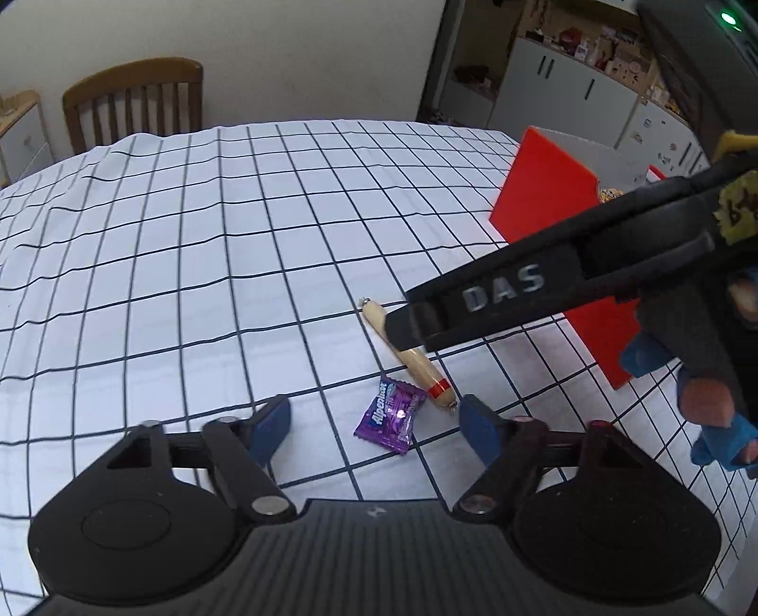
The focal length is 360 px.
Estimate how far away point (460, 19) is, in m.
2.010
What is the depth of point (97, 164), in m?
0.280
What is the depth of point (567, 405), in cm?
20.9
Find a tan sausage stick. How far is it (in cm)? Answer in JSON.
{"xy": [422, 368], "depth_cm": 20.2}
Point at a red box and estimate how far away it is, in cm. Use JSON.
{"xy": [556, 174], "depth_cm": 24.2}
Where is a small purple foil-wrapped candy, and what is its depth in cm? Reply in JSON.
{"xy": [385, 424], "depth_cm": 17.9}
